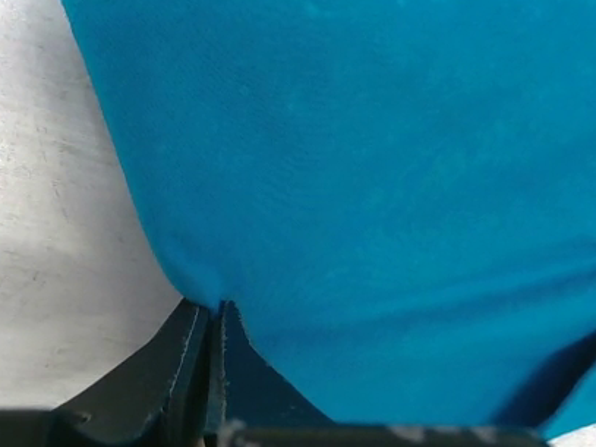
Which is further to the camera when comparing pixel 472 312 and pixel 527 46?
pixel 472 312

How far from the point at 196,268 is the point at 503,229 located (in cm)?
9.5

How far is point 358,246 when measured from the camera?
16.2 centimetres

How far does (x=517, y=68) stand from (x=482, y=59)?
12mm

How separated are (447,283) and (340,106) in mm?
69

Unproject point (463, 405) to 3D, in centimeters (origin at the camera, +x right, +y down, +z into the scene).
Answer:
(5.8, 6.5, 21.0)

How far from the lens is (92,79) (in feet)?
0.410

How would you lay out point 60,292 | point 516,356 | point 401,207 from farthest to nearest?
point 516,356, point 401,207, point 60,292

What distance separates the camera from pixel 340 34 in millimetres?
138

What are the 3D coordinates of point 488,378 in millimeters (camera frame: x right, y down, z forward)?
(66, 55, 209)

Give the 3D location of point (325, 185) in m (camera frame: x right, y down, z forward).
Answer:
(0.007, -0.010, 0.152)

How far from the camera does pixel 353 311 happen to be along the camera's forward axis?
171 millimetres

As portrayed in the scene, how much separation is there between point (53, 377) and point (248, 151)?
8.1 cm

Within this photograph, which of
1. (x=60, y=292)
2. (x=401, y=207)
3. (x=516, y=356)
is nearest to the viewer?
(x=60, y=292)

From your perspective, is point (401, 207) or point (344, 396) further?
point (344, 396)

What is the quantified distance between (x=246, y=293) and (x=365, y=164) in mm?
46

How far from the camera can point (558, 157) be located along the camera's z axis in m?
0.178

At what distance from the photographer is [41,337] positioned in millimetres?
144

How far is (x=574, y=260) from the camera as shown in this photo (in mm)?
201

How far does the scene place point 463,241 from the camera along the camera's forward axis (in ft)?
0.583

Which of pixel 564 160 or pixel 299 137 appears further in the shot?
pixel 564 160

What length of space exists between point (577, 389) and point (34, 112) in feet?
0.696

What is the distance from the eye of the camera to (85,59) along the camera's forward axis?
123mm
